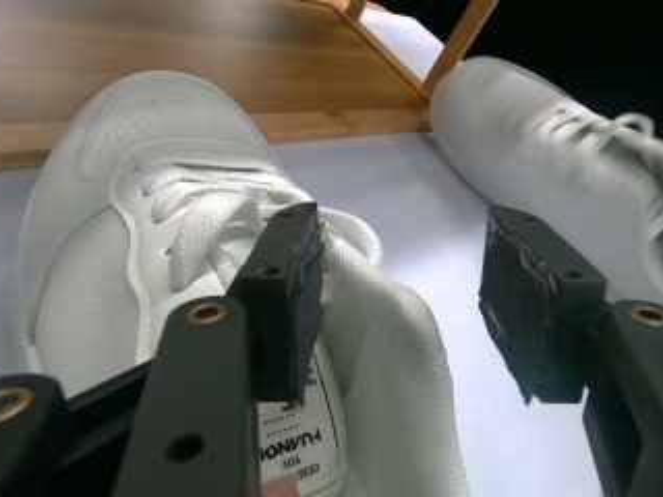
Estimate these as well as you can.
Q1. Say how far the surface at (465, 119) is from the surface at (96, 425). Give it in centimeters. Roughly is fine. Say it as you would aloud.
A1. thirty-four centimetres

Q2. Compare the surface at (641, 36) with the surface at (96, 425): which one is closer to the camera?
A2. the surface at (96, 425)

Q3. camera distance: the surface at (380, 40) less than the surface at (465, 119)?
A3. nope

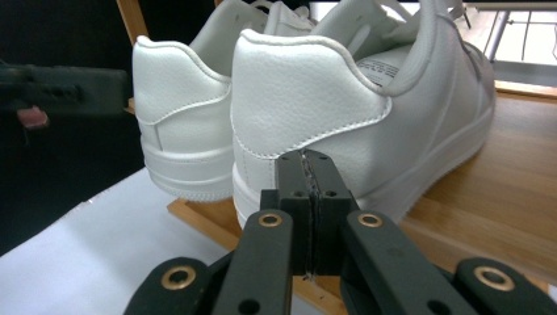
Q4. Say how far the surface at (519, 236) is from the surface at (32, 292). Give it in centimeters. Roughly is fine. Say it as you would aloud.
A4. fifty-two centimetres

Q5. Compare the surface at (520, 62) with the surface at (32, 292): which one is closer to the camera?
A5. the surface at (32, 292)

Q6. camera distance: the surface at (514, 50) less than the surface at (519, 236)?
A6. nope

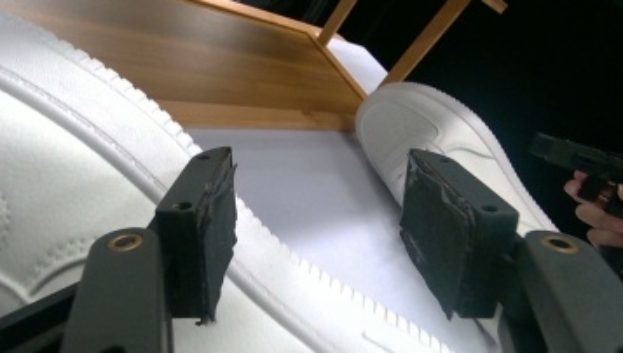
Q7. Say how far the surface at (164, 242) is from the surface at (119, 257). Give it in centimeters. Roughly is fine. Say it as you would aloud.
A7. one centimetre

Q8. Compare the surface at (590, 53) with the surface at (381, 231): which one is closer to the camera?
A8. the surface at (381, 231)

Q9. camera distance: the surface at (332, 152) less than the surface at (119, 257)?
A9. nope

